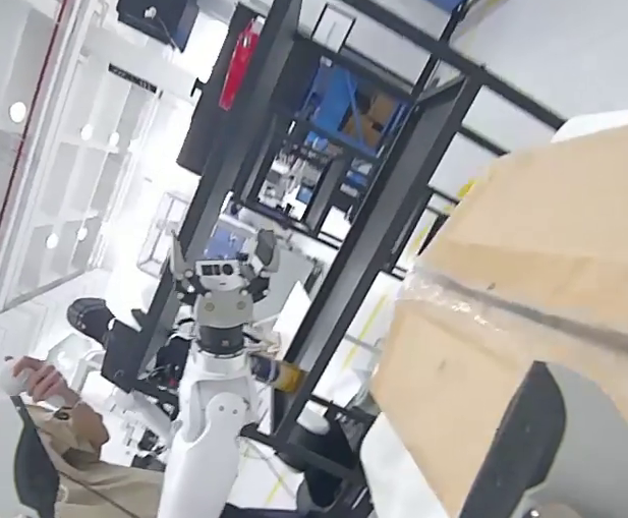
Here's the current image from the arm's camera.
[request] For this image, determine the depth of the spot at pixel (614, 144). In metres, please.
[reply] 0.300
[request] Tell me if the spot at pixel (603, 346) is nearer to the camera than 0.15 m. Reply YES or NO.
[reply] NO
